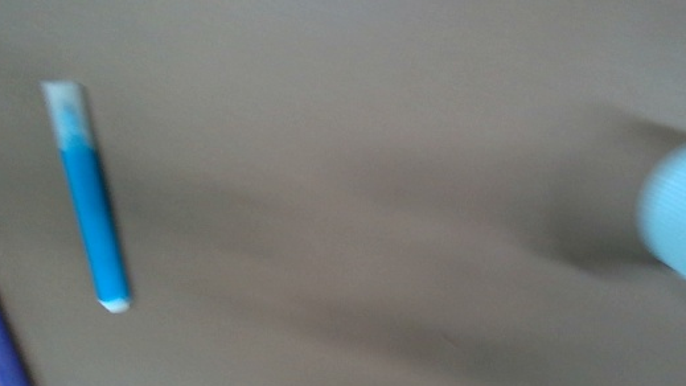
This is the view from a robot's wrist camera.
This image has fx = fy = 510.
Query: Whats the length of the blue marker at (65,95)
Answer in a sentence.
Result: End to end, the blue marker at (65,95) spans about 13.5 cm.
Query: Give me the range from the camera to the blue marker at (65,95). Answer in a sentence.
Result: The blue marker at (65,95) appears at a camera distance of 27.3 cm.
